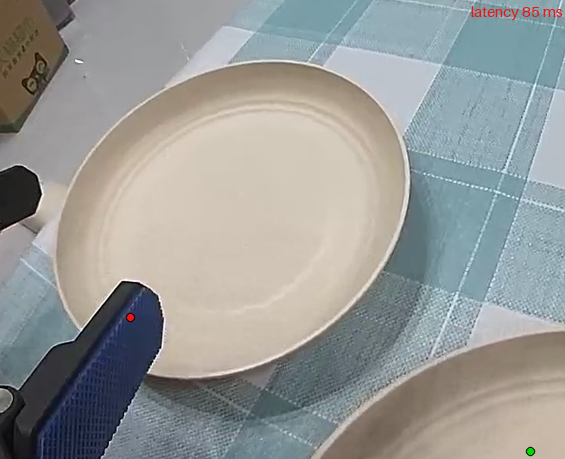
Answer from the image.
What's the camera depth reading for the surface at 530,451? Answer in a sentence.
The estimated depth of the surface at 530,451 from the camera is 17.6 cm.
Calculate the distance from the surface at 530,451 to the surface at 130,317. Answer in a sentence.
The direct distance between the surface at 530,451 and the surface at 130,317 works out to 15.8 cm.
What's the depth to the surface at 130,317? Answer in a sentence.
The surface at 130,317 has a depth from the camera of 10.5 cm.
